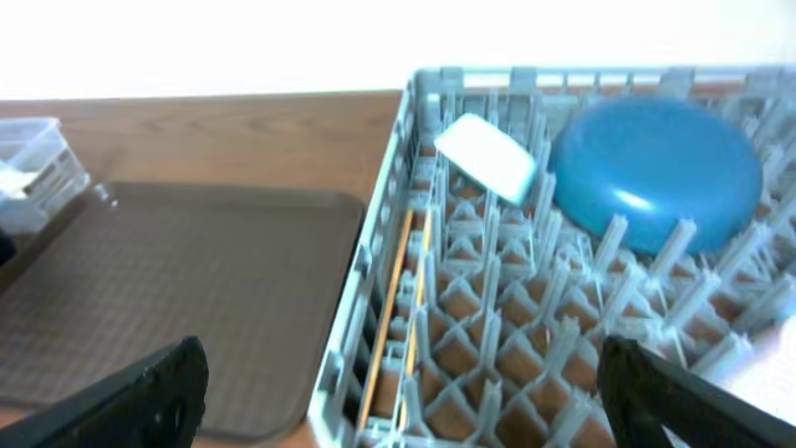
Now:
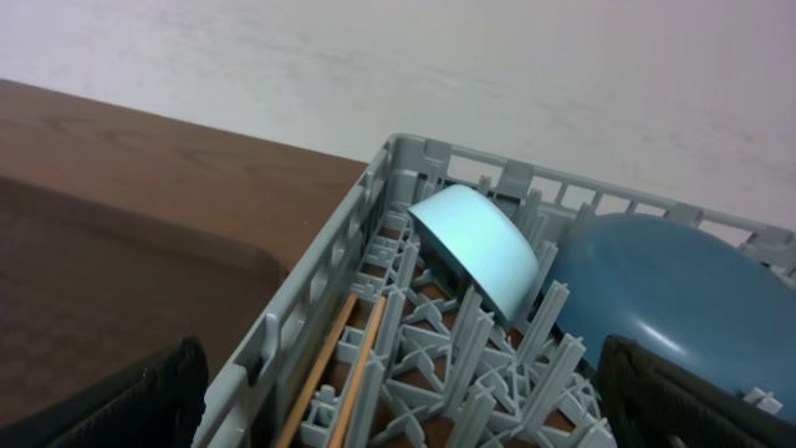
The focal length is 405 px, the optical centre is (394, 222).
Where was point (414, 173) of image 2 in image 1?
[437, 97]
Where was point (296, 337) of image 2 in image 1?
[380, 249]
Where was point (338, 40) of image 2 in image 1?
out of view
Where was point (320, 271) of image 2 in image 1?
[384, 203]
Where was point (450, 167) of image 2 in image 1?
[465, 83]
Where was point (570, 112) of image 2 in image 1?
out of view
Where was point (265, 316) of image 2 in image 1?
[361, 243]
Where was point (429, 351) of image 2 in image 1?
[470, 235]
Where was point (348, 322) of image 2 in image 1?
[411, 228]
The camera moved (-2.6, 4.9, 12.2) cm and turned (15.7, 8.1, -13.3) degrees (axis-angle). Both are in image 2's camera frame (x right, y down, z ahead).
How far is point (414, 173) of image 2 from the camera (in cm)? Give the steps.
In image 1: (437, 97)
Lens distortion: small
Corrected for the turn = (437, 97) rotated by (-15.7, -8.1, 13.3) degrees = (393, 217)
Disparity in y = 217 - 173 = 44 px
Pixels from centre = 217 - 222 = -5 px
Depth = (focal length × move down - pixels from centre × move ahead) / disparity = (405 × 4.9 - (-5) × 12.2) / 44 = (1984.5 - (-61)) / 44 = 2045.5 / 44 = 46.5 cm
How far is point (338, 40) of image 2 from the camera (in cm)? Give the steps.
In image 1: out of view, so can't triangulate
Estimated depth ≈ 53.0 cm
